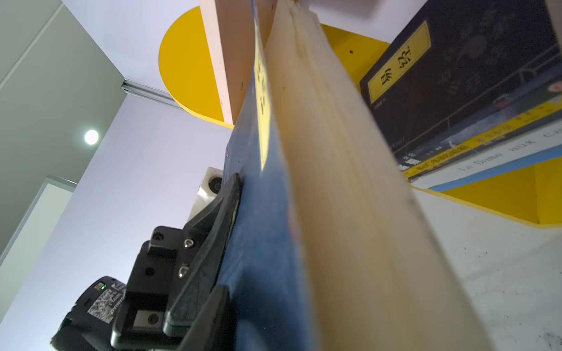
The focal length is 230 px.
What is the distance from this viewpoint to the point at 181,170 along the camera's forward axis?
71.7cm

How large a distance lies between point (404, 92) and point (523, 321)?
0.295m

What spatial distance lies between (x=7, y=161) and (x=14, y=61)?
22.22 inches

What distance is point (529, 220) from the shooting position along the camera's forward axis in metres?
0.301

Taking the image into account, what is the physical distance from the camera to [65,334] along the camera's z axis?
0.167 metres

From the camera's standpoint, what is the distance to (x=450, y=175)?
0.247 meters

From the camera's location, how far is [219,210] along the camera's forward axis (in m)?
0.127

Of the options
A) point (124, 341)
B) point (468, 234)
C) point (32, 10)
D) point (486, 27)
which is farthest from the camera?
point (32, 10)

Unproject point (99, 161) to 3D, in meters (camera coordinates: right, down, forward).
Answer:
(-0.595, -0.043, 0.695)

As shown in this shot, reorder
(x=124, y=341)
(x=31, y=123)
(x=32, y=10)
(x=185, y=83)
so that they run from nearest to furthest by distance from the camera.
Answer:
(x=124, y=341) < (x=185, y=83) < (x=32, y=10) < (x=31, y=123)

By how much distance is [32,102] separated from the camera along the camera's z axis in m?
1.307

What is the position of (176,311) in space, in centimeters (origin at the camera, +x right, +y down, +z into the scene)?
(-5.7, 6.8, 12.1)

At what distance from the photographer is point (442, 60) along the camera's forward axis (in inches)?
7.63

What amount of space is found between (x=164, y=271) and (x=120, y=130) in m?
0.769

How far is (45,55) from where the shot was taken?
1.303 m

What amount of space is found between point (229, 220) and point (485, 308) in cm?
40.8

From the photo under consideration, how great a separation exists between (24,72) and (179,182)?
1470 mm

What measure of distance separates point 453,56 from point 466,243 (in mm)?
334

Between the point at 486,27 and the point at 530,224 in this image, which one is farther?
the point at 530,224

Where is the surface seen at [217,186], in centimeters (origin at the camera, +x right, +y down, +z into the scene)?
(-6.4, 1.0, 22.4)

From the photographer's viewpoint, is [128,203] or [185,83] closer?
[185,83]

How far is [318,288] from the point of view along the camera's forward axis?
66mm

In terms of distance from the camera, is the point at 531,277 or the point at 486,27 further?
the point at 531,277
